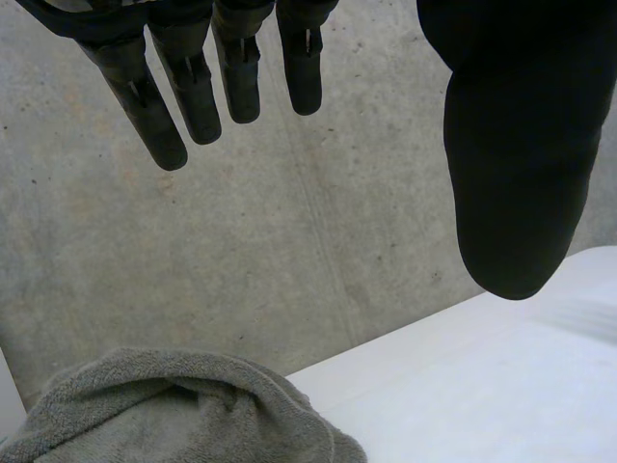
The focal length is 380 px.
In three-dimensional space, how far apart are the spot at [304, 195] and the spot at [315, 313]? Say it as you would aloud.
Twenty-three centimetres
Please estimate how far the spot at [371, 434] lies from the spot at [316, 122]. Say it as you would aloud.
Fifty-four centimetres
Any idea how far the spot at [173, 254] is from the spot at [165, 287]? Say it as you would aloud.
Six centimetres
Compute the depth of the spot at [304, 195] in camera coordinates. Say it as you would aloud.
Seventy-three centimetres
